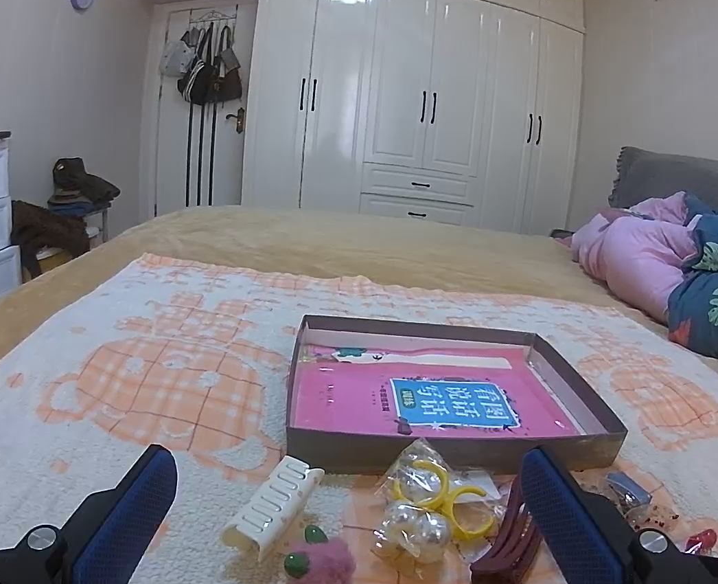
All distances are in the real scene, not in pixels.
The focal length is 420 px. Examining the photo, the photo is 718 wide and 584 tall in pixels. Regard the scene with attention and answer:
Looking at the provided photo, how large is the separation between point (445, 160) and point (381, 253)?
1.946 metres

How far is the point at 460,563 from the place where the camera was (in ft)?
0.707

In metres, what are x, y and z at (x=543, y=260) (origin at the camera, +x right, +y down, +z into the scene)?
(0.629, -0.117, 1.348)

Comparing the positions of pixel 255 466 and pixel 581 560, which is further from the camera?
pixel 255 466

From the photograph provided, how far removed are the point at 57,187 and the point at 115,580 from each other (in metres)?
2.548

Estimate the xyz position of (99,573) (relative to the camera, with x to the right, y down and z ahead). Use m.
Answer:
(-0.048, 0.051, 0.054)

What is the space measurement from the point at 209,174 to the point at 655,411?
130.25 inches

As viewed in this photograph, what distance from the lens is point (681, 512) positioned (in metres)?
0.243

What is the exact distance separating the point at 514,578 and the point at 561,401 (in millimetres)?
283

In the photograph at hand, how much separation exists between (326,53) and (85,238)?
189.8 centimetres

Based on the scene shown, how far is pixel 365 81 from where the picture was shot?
100.81 inches

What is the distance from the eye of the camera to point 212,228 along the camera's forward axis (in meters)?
1.195

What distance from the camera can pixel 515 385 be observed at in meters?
0.455

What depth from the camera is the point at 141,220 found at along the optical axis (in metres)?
3.199

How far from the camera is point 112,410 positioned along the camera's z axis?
0.318 m

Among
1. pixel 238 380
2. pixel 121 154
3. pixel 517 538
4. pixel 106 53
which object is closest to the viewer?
pixel 517 538

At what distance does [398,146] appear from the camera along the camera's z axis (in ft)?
8.880

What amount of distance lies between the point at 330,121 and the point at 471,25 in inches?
48.68

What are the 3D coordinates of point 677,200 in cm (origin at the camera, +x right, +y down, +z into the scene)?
(137.3, -43.5, 141.8)

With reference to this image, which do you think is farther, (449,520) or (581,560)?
(449,520)

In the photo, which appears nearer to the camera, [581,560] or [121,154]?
[581,560]

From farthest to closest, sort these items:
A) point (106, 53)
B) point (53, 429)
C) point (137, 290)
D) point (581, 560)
point (106, 53) → point (137, 290) → point (53, 429) → point (581, 560)

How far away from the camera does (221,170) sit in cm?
312.0
